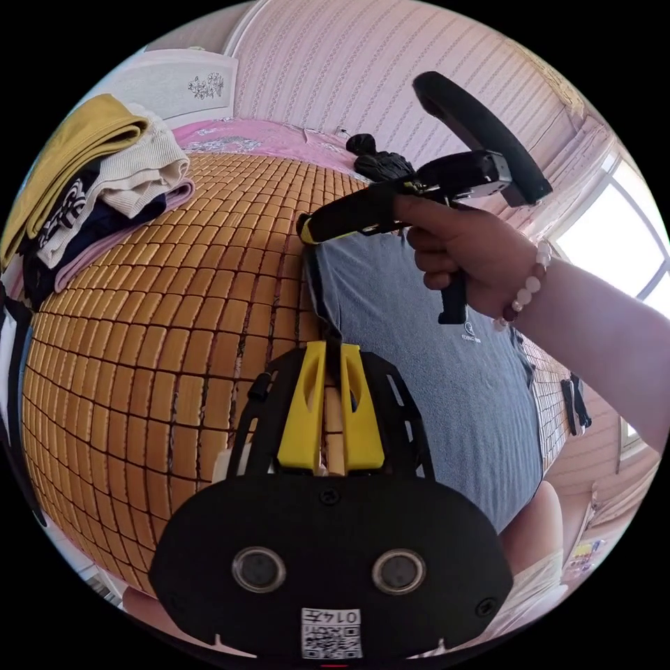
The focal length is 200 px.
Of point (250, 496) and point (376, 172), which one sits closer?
point (250, 496)

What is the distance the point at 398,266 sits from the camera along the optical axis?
0.291 metres

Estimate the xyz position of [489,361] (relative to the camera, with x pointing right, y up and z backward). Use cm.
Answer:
(26.2, -3.5, -28.2)

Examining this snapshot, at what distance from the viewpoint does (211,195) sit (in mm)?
229

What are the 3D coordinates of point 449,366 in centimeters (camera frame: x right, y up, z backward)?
(14.6, -3.4, -23.3)

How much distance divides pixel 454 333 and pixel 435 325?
4.4cm

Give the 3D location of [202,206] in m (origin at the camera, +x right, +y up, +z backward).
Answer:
(-0.207, 0.205, -0.213)

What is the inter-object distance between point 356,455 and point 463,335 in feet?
0.978

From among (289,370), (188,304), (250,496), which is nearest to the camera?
(250,496)

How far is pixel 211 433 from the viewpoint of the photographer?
0.384 ft

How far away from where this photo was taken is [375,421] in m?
0.073

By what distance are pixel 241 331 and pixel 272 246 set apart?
0.407 ft

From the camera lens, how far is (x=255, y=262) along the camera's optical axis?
0.657ft

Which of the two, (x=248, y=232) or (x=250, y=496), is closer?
(x=250, y=496)

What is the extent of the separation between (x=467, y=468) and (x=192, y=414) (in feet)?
0.945

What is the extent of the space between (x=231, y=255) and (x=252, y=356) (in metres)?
0.127

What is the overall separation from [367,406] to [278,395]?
0.126 ft

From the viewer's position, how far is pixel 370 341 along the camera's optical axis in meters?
0.202

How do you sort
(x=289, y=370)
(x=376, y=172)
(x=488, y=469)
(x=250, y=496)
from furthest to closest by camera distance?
(x=376, y=172) > (x=488, y=469) > (x=289, y=370) > (x=250, y=496)

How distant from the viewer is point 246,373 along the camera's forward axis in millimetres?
146

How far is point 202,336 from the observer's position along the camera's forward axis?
14.4 centimetres

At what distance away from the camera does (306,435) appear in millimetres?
67

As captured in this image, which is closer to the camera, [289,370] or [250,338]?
[289,370]
